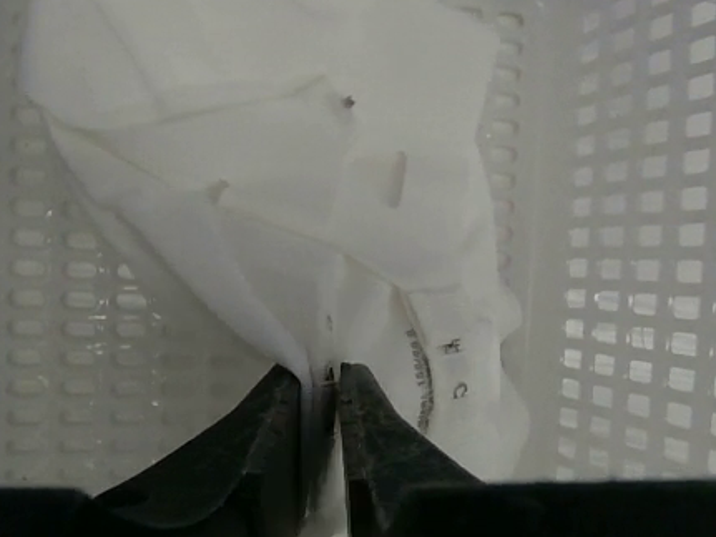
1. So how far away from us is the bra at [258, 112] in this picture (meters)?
0.181 m
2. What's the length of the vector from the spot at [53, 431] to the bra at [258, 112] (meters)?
0.120 m
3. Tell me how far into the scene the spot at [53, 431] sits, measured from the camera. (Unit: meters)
0.202 m
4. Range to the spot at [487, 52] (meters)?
0.207 m
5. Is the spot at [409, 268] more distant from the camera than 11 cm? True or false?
true
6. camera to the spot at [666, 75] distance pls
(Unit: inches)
7.7 in
